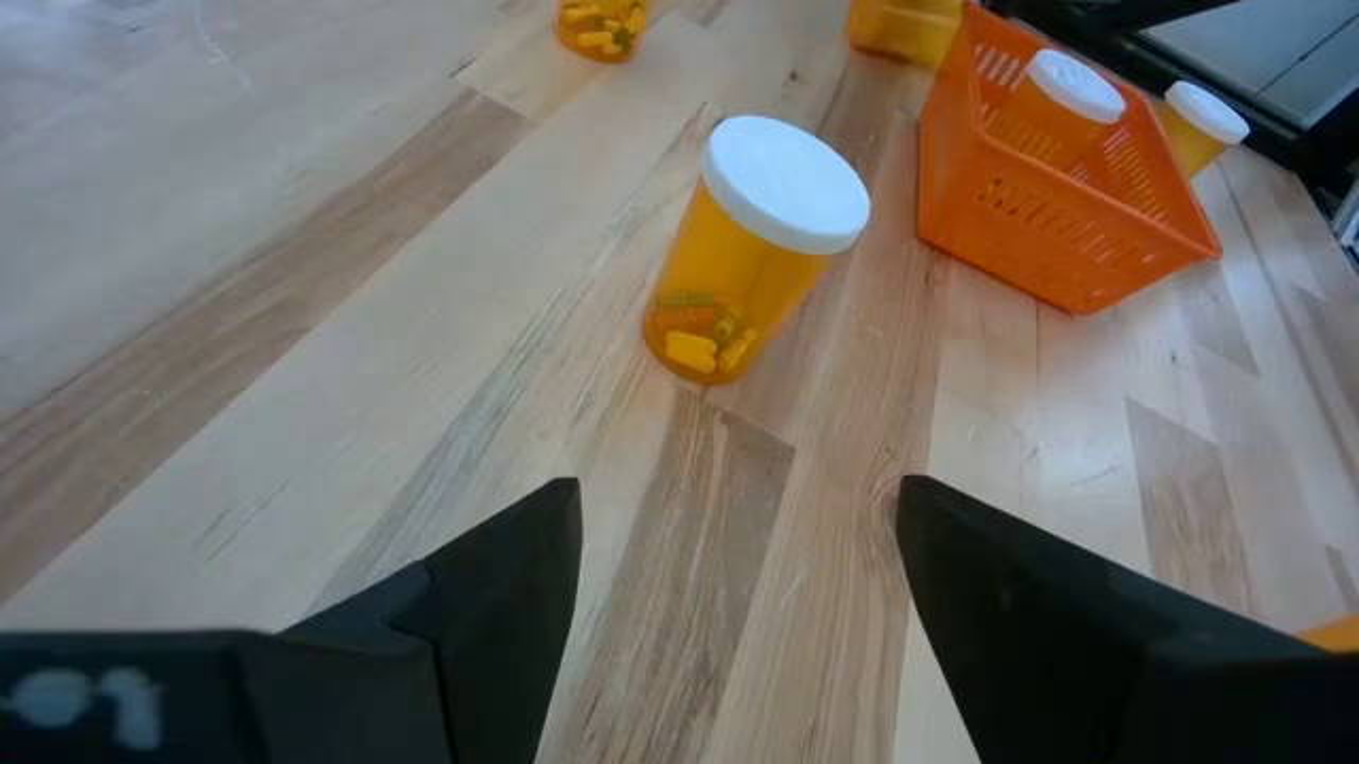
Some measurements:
Input: What size is the pill bottle seen at <776, 215> along its longest edge?
Output: Around 0.076 m.
Input: Hey, how wide's the pill bottle seen at <776, 215>?
Output: Around 0.040 m.
Input: What distance separates the orange basket from the camera?
Output: Around 0.282 m.
Input: Tell me the distance from the camera to the pill bottle seen at <776, 215>.
Output: Around 0.160 m.
